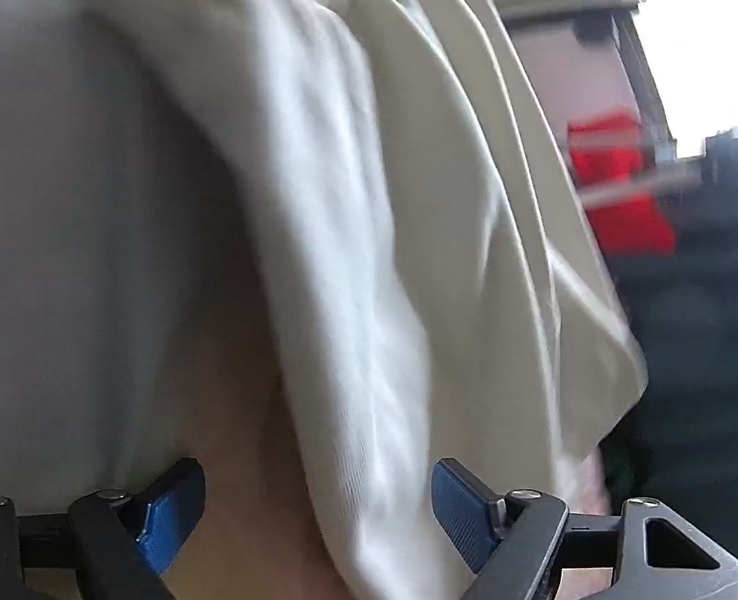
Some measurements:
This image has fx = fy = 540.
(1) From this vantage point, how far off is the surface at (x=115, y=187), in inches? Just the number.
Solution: 4.8
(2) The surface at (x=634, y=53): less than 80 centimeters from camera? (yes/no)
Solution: no
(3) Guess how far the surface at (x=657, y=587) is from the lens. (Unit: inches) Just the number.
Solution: 2.4
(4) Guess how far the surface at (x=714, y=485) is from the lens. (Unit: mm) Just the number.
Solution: 1671
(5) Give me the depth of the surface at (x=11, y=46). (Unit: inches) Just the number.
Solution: 3.9
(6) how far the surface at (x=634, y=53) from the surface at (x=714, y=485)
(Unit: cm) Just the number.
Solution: 157.4
